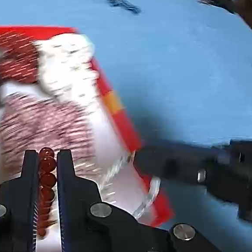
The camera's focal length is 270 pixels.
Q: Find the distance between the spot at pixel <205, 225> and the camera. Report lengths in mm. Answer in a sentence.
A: The z-distance from the camera to the spot at pixel <205, 225> is 281 millimeters.
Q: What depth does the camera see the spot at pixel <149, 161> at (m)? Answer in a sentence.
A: From where the picture was taken, the spot at pixel <149, 161> is about 0.154 meters away.
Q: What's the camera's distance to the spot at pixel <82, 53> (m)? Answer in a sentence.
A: The spot at pixel <82, 53> appears at a camera distance of 0.272 meters.
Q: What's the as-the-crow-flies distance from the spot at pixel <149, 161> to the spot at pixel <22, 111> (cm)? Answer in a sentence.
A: The segment joining the spot at pixel <149, 161> and the spot at pixel <22, 111> has a length of 12.6 centimeters.
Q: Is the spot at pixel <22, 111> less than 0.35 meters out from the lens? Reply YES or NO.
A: YES
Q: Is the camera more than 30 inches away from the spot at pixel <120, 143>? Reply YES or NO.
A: NO
